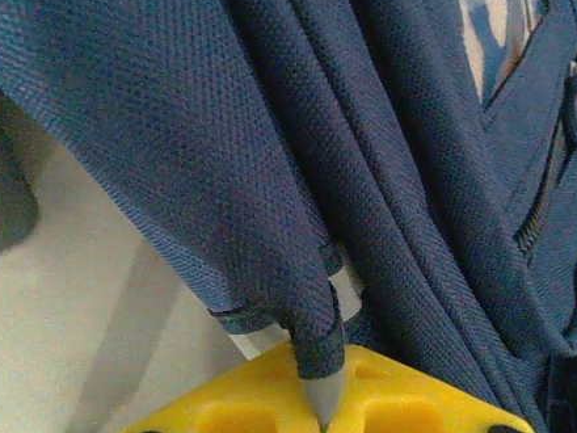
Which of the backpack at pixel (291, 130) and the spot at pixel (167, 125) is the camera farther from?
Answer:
I think the backpack at pixel (291, 130).
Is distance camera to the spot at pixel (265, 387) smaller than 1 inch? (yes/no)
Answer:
No.
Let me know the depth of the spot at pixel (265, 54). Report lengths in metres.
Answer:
Somewhere near 0.084 metres.
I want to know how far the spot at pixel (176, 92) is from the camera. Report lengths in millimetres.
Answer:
Around 65 millimetres.
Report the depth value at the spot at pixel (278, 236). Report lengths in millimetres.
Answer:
About 71 millimetres from the camera.
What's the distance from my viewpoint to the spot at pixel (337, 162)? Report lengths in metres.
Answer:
The spot at pixel (337, 162) sits about 0.091 metres away.
